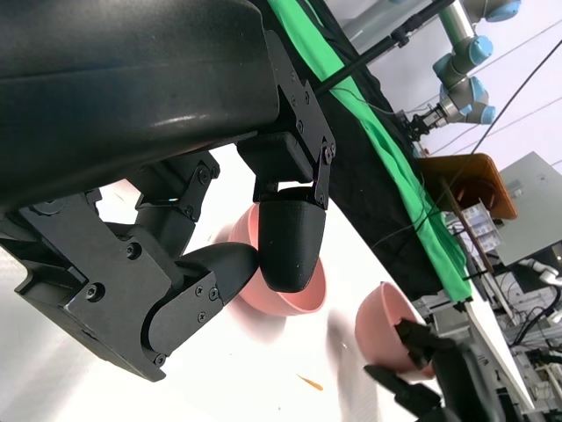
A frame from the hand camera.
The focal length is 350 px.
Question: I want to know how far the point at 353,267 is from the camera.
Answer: about 0.601 m

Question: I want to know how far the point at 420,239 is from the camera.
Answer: about 0.969 m

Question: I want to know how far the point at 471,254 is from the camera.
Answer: about 1.249 m

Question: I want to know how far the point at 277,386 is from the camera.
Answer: about 0.308 m

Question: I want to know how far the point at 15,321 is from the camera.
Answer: about 0.177 m

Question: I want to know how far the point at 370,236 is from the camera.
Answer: about 0.983 m

